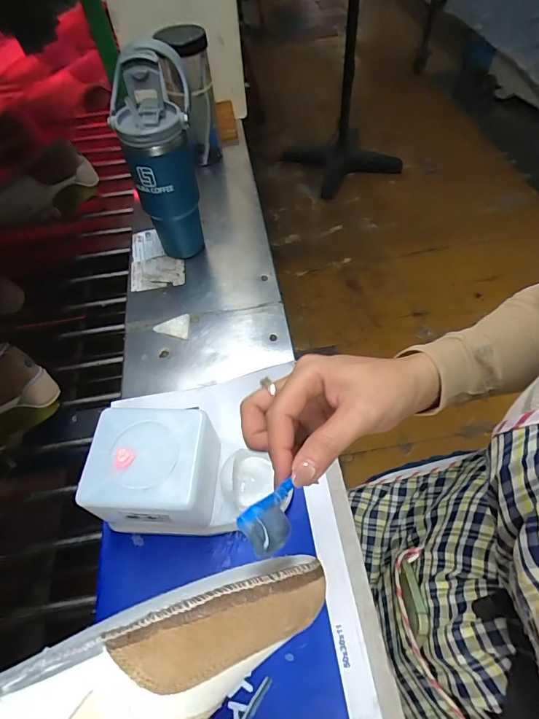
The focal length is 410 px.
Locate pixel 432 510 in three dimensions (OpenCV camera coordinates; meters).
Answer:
(0.161, 0.148, 0.400)

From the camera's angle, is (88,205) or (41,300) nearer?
(41,300)

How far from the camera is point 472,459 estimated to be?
1.375 ft

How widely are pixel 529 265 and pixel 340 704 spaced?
6.150 feet

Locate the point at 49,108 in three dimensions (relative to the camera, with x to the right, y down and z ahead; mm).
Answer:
(-592, -676, 1092)

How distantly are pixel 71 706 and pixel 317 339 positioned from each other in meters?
1.39

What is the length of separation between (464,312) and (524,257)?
1.541ft

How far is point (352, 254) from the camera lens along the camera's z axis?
181.5cm

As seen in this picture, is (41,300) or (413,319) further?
(413,319)

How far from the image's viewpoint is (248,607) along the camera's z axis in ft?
0.58

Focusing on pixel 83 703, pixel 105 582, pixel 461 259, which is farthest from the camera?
pixel 461 259

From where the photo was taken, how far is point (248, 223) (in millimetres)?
728

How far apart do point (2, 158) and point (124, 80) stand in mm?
675

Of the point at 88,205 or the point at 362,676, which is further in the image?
the point at 88,205

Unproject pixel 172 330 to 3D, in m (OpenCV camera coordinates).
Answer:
(-0.141, -0.042, 0.586)

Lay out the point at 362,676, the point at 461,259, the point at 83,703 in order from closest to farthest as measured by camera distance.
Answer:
1. the point at 83,703
2. the point at 362,676
3. the point at 461,259

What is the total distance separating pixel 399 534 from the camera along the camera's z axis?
442 mm

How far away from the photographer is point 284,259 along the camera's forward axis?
1.77 m

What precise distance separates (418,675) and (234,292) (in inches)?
19.83

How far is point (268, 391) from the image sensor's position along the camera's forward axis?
288mm

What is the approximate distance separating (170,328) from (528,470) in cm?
48.0

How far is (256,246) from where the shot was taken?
68.1 centimetres

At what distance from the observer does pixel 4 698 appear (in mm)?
181
